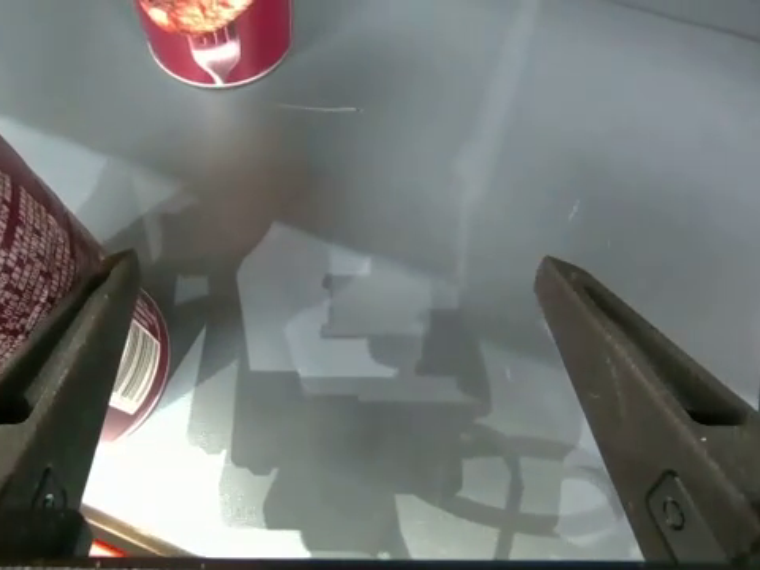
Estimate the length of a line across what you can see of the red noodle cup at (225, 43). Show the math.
Physical span ≈ 6.1 cm
Opposite edges: (149, 43), (290, 43)
Apparent span = 290 - 149 = 141 px
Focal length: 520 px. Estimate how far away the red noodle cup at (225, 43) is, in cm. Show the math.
Distance = focal length · physical span / apparent span = 520 · 6.1 / 141 = 22.5 cm
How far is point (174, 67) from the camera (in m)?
0.227
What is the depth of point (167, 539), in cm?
16.4
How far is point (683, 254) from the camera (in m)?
0.206
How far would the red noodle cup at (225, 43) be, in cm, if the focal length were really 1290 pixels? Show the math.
Distance = focal length · physical span / apparent span = 1290 · 6.1 / 141 = 55.8 cm
